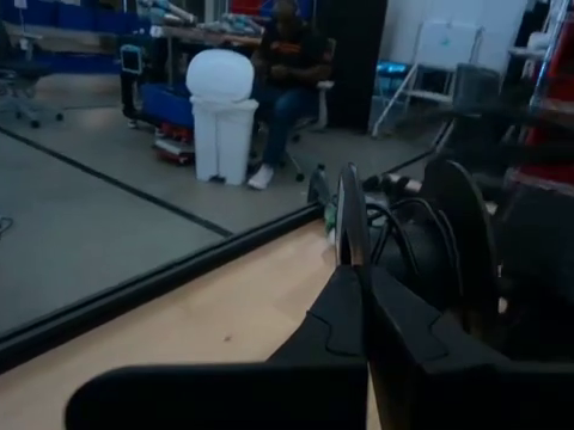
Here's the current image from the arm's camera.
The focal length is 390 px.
Give me a length estimate for the white bin at (224, 120).
Answer:
0.57 m.
In the real world, how wide is the white bin at (224, 120)?
Answer:
0.39 m.
Camera-to-white bin at (224, 120) range?
Answer:
2.68 m.
